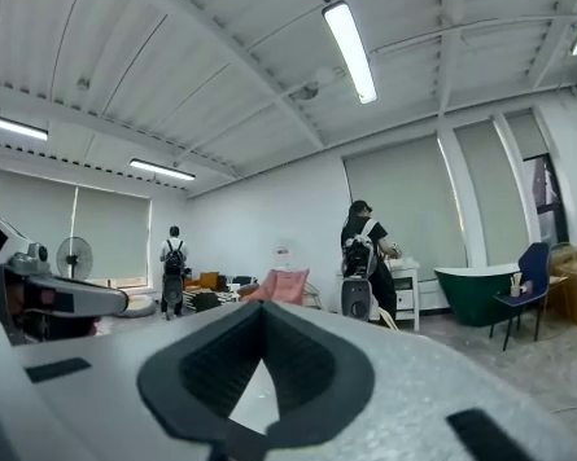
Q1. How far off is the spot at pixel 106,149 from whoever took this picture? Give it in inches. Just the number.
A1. 91.5

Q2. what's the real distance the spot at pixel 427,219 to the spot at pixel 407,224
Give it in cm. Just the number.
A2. 29.4

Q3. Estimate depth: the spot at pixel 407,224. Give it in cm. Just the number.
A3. 274.7

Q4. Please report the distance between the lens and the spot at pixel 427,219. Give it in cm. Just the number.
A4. 261.7

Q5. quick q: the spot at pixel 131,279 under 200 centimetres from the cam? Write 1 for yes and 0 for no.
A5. 0

